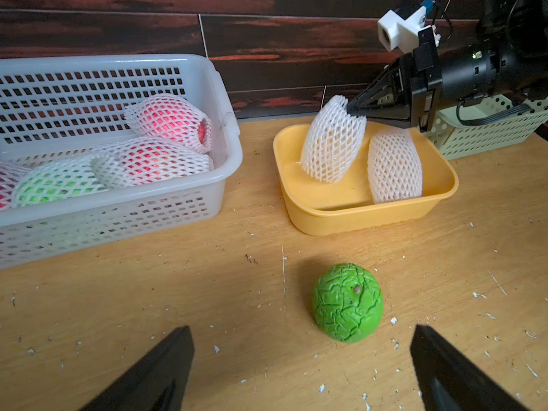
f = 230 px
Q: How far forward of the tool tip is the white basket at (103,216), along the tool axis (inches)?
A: It's 5.2 in.
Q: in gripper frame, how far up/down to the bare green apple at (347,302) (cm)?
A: It's 7.5 cm down in the gripper's frame.
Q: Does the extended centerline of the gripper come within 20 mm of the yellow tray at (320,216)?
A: no
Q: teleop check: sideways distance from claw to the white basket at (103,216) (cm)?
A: 18.7 cm left.
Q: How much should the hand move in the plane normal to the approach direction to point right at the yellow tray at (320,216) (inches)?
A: Shift 1.0 in right and 1.5 in down.
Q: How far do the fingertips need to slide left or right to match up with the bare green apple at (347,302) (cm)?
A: Just about 4.4 cm right.
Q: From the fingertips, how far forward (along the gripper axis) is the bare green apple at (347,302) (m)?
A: That'd be 0.086 m.
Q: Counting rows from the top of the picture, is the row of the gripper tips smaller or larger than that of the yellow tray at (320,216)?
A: The row number is larger for the gripper tips.
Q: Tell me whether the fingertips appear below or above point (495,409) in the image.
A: In the image, the fingertips are above point (495,409).
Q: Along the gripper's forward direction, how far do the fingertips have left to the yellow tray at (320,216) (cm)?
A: 16.6 cm more.
